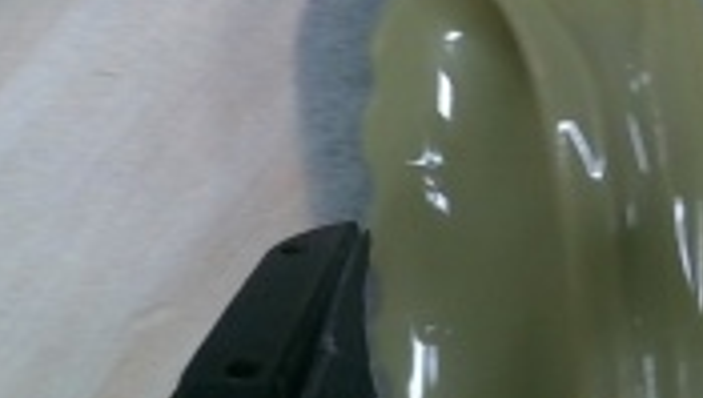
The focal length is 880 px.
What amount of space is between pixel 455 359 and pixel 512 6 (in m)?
0.054

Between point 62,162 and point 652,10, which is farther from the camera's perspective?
point 62,162

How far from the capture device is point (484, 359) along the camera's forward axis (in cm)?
13.3

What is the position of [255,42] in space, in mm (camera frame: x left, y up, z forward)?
(17, 28, 164)

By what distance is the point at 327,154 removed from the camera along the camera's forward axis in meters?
0.165

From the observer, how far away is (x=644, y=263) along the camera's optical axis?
0.123 metres

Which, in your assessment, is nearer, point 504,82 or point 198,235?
point 504,82

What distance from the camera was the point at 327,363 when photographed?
8.5cm

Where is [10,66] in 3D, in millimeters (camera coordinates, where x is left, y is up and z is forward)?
(57, 23, 161)

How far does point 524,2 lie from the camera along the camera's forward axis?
124 millimetres

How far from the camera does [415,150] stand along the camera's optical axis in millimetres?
139

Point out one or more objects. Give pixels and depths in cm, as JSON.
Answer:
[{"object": "olive soap dish", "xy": [556, 275], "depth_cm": 12.3}]

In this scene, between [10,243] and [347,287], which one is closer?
[347,287]

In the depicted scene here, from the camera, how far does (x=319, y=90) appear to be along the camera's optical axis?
6.49 inches

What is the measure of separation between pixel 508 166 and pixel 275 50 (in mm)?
55

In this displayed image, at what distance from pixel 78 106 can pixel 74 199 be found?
0.053ft

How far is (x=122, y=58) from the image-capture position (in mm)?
162
